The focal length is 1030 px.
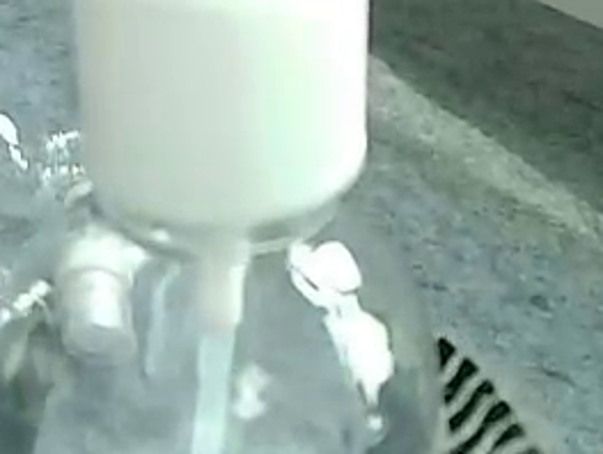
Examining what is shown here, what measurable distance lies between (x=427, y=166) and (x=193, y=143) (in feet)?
0.928

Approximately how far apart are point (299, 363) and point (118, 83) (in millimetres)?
30

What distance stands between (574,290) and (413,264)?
0.165 feet

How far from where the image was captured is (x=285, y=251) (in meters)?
0.091

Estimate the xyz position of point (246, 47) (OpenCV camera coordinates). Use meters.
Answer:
(-0.004, -0.014, 0.078)

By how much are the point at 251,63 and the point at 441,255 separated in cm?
25.4

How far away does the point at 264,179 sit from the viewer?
0.086 meters

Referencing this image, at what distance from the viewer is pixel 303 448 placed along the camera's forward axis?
9.6 cm

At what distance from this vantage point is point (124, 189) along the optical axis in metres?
0.087

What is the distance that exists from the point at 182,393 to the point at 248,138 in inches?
0.95

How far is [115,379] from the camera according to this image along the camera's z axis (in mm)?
92

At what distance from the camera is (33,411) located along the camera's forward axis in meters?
0.094

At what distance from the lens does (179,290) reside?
0.090 m

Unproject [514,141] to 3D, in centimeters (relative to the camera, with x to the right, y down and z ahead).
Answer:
(7.7, -3.2, 38.4)

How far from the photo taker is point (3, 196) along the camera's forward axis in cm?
29.7

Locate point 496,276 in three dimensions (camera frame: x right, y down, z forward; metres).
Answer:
(0.059, 0.015, 0.327)

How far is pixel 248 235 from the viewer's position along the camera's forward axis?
0.089 m
